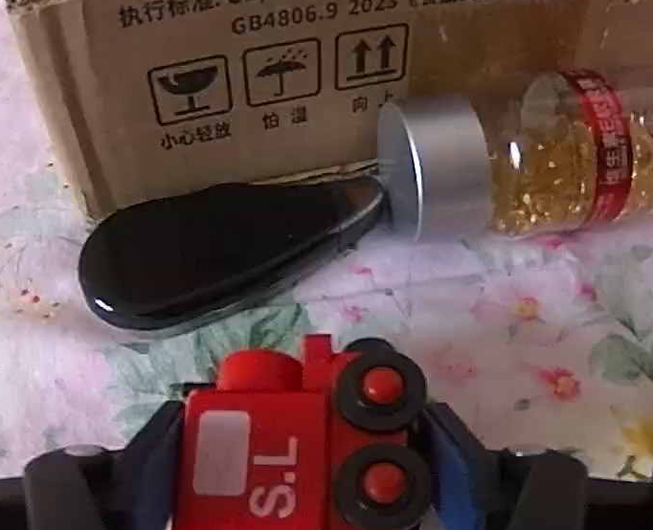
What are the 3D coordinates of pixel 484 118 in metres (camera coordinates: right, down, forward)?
(0.040, -0.037, 0.175)

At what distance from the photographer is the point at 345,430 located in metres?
0.136

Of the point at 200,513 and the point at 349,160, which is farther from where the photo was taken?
the point at 349,160

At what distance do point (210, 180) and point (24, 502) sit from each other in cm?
12.3

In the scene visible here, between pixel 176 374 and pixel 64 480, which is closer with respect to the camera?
pixel 64 480

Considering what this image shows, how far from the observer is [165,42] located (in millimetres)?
160

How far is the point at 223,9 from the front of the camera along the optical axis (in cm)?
15.8

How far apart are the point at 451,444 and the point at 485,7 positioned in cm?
11.7

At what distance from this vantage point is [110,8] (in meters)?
0.148

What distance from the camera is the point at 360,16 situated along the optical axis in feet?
0.562

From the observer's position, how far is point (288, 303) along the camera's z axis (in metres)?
0.188

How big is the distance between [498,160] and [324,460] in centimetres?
8.8

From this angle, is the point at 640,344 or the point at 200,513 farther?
the point at 640,344

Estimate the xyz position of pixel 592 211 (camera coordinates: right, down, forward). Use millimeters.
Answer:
(72, -14, 183)

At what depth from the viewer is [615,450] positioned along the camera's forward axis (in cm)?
16.3

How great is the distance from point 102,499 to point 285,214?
0.359ft

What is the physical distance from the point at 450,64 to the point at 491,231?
0.159 ft

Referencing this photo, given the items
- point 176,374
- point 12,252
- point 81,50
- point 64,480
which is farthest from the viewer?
point 12,252

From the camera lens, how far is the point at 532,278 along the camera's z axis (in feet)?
0.637

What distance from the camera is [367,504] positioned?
0.405 ft

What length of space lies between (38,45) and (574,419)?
15.8 centimetres

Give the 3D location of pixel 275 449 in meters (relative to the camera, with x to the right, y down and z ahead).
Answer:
(-0.010, 0.035, 0.130)

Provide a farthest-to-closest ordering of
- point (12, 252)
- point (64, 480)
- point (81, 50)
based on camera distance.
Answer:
point (12, 252), point (81, 50), point (64, 480)
